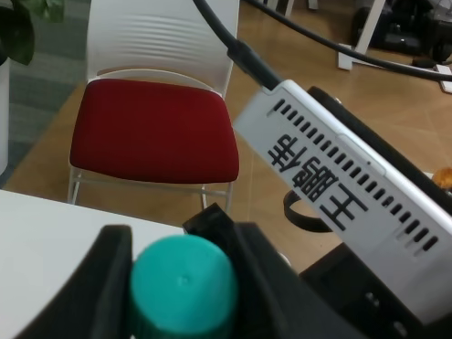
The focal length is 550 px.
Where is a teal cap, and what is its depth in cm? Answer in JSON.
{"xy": [183, 288], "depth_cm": 10.1}
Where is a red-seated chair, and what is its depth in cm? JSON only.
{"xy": [156, 125], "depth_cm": 128.5}
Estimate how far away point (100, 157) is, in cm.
118.3
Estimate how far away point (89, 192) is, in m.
1.636
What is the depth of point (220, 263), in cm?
10.6
